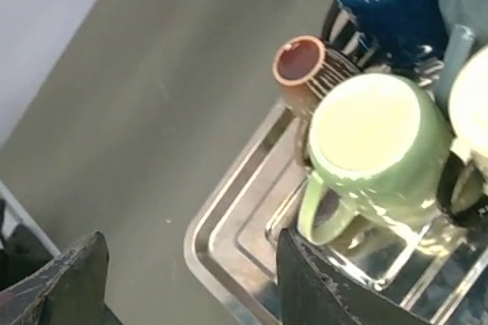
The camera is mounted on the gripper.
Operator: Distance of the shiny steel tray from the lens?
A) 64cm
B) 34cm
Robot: B) 34cm
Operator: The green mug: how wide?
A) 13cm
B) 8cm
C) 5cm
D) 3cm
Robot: B) 8cm
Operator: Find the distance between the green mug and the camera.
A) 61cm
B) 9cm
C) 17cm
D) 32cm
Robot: D) 32cm
